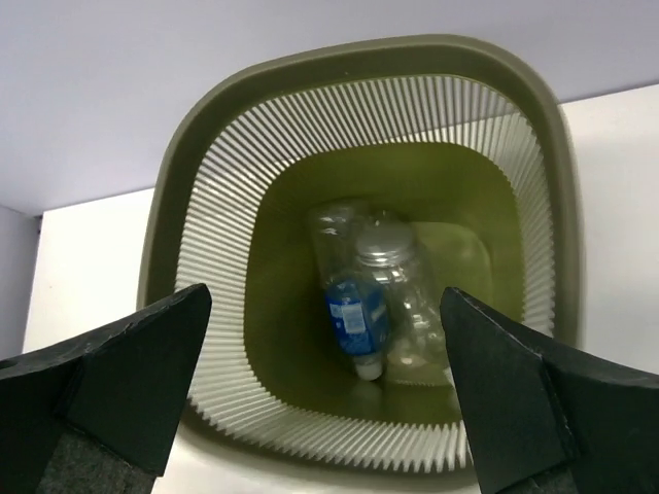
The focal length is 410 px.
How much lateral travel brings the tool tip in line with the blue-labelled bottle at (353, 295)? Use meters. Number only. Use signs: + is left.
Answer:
-0.020
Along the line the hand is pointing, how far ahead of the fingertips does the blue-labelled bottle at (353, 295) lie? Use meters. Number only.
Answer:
0.147
